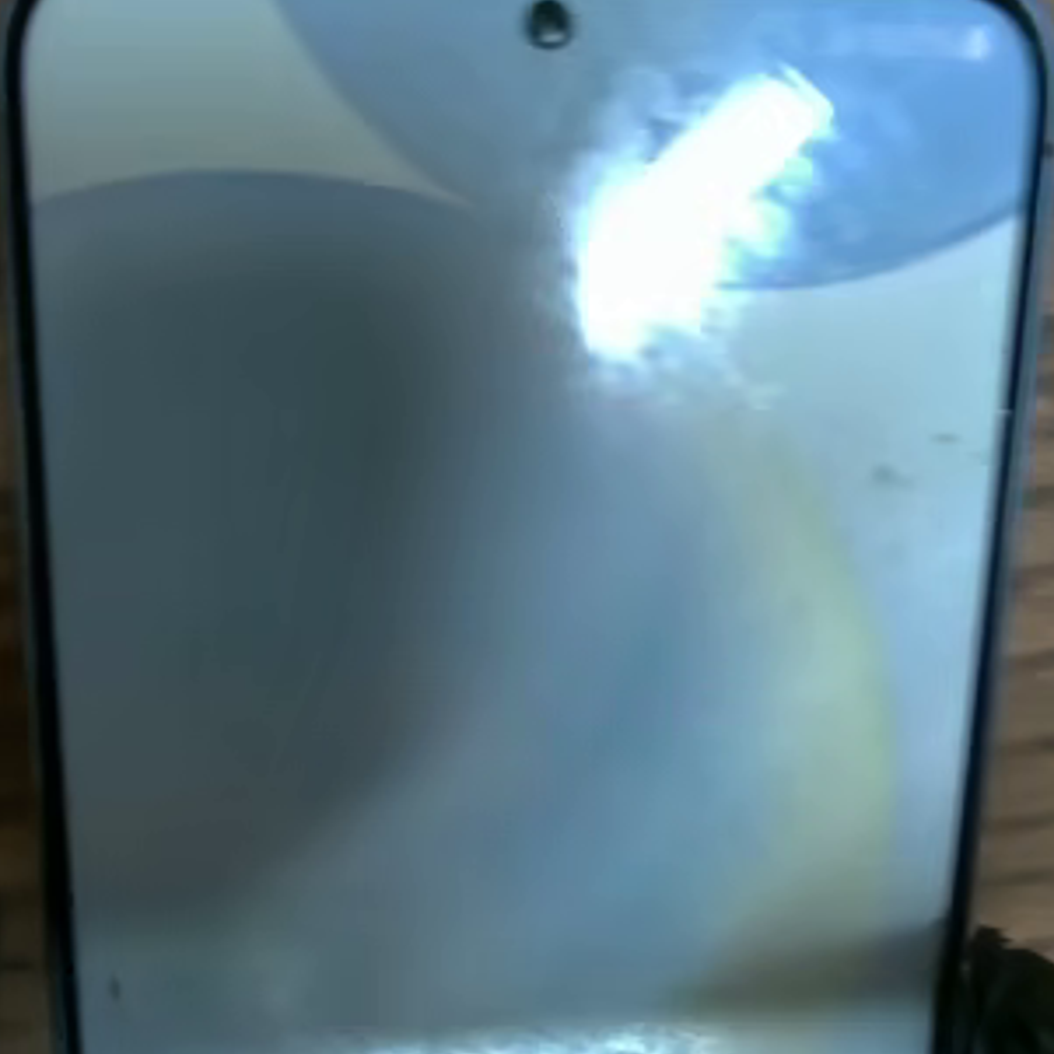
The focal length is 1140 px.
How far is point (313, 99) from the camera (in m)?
0.08
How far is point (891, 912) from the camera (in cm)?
9.4
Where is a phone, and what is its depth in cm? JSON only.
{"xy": [512, 663], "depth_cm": 8.6}
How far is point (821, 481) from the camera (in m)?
0.09
